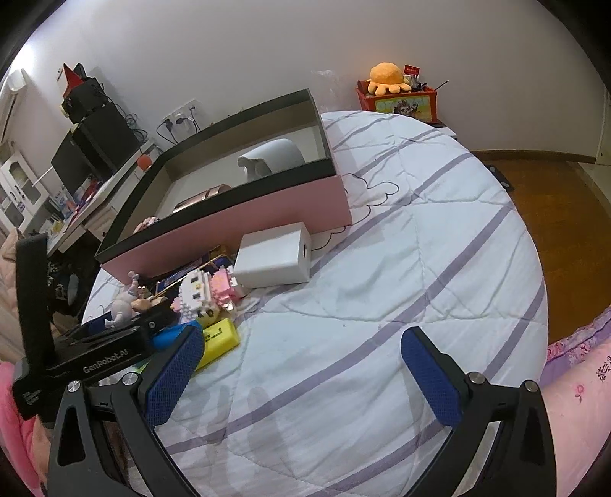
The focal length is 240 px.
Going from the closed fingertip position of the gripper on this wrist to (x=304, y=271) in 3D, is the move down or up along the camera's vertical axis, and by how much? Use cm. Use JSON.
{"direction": "up", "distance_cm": 3.1}

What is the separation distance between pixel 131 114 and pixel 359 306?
1.543 meters

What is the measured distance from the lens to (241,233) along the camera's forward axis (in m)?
0.180

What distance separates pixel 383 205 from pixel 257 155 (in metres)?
0.110

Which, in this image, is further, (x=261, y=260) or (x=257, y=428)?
(x=261, y=260)

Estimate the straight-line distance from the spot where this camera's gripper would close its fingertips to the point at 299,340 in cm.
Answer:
1.1

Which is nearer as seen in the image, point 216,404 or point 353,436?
point 353,436

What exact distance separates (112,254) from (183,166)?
0.746ft

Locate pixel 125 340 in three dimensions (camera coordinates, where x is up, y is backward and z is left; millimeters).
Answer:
(-50, -114, 112)

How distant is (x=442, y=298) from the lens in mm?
118

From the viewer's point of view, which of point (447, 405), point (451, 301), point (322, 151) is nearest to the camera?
point (447, 405)

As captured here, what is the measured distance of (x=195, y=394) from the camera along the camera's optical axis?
0.132m

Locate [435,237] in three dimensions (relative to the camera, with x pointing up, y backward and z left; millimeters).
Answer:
(17, -142, -92)

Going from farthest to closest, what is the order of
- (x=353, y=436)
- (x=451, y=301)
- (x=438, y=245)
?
(x=438, y=245) > (x=451, y=301) > (x=353, y=436)

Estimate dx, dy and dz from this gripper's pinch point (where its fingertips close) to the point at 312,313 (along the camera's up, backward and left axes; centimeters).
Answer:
(0.5, -1.3, -0.6)

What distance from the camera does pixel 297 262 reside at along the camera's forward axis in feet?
0.478

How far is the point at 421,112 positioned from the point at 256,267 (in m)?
1.029

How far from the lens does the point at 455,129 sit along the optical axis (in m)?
0.973

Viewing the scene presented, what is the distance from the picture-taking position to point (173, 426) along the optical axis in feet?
0.390

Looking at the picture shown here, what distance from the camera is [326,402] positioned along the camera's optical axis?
10.7cm

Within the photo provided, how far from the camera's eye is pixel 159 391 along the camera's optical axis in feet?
0.212

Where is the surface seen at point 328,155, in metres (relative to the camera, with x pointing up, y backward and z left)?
(0.069, -0.141, -0.017)

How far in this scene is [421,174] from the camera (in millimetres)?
182

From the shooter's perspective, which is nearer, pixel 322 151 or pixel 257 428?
pixel 257 428

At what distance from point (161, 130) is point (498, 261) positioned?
1.479 meters

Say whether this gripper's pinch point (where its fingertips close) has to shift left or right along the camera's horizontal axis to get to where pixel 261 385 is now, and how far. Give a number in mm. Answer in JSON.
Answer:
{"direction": "left", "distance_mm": 24}

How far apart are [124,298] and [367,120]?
0.353 meters
